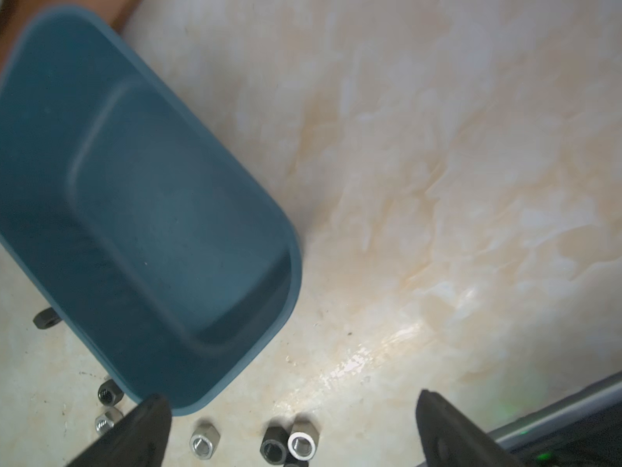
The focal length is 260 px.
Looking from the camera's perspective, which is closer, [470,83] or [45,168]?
[470,83]

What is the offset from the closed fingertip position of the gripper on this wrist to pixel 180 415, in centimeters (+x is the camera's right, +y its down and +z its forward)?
(-8.4, 5.9, 7.4)

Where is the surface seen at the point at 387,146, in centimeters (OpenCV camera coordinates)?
(5.4, -5.7, 19.6)

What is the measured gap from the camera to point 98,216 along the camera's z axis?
23.6cm

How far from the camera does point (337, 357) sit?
0.689 feet

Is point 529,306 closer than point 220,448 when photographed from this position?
Yes

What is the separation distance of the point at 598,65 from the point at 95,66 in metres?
0.333

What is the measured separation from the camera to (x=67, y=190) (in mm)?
232

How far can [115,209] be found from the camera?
233 mm

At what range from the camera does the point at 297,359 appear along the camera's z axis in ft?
0.708

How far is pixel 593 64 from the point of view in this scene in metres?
0.175

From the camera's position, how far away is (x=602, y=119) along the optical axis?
17.6 cm

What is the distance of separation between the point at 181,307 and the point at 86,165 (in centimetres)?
15.1

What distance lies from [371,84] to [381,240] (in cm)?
10.5

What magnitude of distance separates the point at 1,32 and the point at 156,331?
0.298 m

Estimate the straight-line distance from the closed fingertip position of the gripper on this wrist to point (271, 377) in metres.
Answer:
0.146

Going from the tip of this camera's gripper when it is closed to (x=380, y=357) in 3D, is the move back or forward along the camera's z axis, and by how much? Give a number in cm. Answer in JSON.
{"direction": "forward", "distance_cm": 11.3}

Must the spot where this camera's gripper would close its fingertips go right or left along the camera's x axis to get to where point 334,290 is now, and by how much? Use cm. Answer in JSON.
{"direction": "right", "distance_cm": 2.3}

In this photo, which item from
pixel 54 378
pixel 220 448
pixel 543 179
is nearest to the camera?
pixel 543 179

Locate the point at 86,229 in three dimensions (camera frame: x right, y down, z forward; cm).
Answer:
(-21.3, -0.3, 23.4)

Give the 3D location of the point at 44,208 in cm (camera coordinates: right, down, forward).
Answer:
(-23.2, -2.0, 21.4)

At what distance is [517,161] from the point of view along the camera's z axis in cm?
18.4

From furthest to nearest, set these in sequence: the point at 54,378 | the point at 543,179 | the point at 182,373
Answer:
the point at 54,378
the point at 182,373
the point at 543,179

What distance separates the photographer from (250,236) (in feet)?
0.705

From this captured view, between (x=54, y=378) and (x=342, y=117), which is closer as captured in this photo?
(x=342, y=117)

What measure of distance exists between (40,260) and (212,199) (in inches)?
5.46

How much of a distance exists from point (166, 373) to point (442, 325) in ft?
0.719
